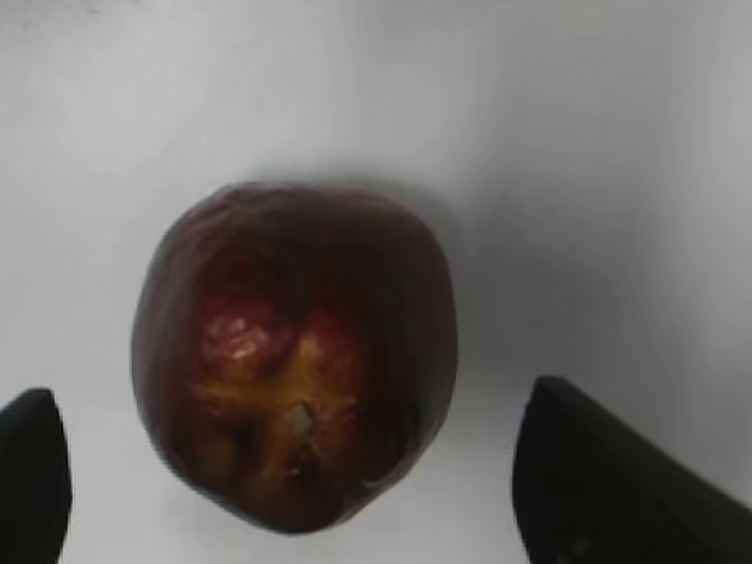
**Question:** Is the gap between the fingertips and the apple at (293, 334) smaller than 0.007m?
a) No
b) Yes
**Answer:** a

